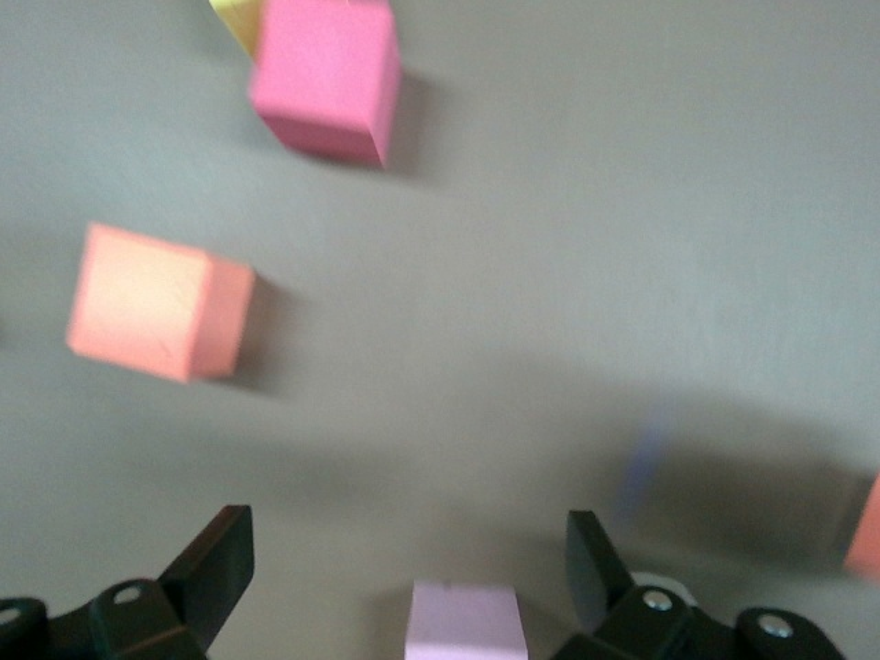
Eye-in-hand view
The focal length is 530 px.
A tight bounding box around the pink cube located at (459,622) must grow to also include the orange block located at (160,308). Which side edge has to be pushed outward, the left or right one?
left
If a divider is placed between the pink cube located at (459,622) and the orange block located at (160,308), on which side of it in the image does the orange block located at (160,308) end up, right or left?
left
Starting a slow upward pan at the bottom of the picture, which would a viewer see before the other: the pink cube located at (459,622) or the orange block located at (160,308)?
the pink cube
